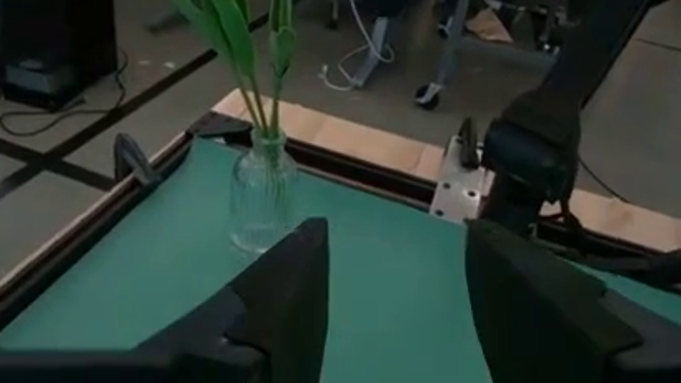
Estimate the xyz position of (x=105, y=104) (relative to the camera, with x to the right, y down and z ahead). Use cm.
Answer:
(-100.1, -37.6, 229.9)

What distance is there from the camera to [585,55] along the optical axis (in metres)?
0.502

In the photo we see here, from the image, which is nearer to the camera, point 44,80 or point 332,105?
point 44,80

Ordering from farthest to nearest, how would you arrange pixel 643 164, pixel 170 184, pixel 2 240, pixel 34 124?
pixel 643 164
pixel 34 124
pixel 2 240
pixel 170 184

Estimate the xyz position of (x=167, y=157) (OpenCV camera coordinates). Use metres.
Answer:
(-0.191, -0.039, 0.599)

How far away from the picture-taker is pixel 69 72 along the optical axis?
7.288 feet

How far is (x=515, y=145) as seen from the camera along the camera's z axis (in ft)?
1.644

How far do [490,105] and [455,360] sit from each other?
252.7 centimetres

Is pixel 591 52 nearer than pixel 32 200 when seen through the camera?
Yes

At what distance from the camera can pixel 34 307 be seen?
0.441 meters

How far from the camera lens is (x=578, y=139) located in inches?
19.81

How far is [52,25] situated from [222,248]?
1956 mm

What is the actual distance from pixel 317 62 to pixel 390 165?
7.712 feet

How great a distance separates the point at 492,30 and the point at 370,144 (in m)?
2.228

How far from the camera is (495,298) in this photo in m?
0.091

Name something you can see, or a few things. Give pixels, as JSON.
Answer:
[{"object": "glass vase", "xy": [260, 189]}]

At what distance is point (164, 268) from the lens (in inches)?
19.39

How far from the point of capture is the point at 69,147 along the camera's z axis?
2.032 m
